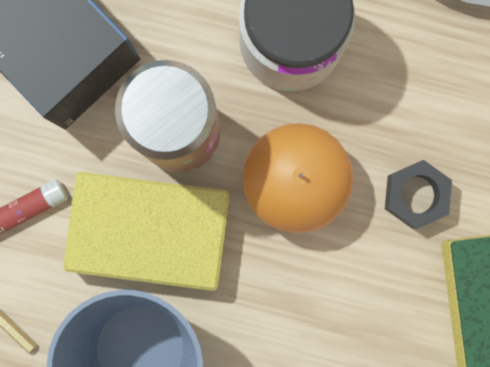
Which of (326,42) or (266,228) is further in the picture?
(266,228)

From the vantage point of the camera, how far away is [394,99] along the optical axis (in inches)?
25.88

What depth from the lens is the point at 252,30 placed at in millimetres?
562

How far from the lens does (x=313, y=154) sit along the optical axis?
594 mm

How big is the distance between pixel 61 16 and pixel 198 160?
0.12m

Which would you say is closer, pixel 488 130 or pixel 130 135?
pixel 130 135

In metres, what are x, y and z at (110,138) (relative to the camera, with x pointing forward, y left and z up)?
(0.655, 0.088, 0.029)

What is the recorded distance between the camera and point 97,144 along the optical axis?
25.79 inches

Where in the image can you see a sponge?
[146, 231]

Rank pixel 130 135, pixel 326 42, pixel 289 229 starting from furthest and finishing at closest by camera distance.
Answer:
pixel 289 229, pixel 326 42, pixel 130 135

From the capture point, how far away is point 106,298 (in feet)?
1.86

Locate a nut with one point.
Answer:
[438, 187]

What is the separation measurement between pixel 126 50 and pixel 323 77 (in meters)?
0.13

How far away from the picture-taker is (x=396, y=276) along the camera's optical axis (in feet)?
2.14

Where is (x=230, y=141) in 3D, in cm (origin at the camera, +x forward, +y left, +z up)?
(65.6, 0.9, 2.7)

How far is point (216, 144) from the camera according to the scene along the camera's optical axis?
24.65 inches

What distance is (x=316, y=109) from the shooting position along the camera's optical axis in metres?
0.66

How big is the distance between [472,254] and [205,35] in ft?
0.73

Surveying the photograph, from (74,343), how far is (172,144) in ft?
0.50
